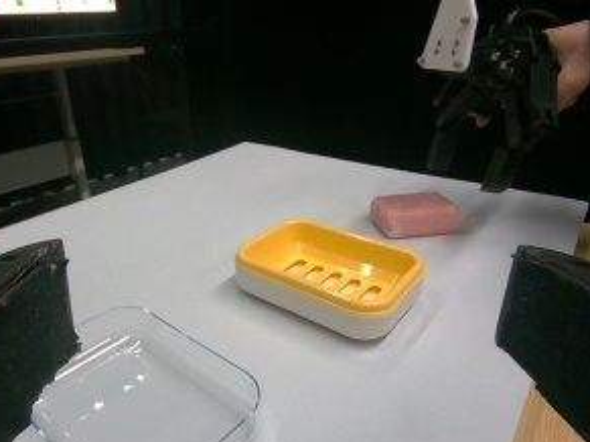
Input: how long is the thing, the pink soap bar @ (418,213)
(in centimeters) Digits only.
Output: 8.3
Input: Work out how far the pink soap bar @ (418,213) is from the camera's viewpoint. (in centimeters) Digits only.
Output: 43.0
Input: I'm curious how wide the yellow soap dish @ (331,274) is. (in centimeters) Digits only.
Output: 13.3
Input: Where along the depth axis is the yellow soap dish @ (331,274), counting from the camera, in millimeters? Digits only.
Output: 365
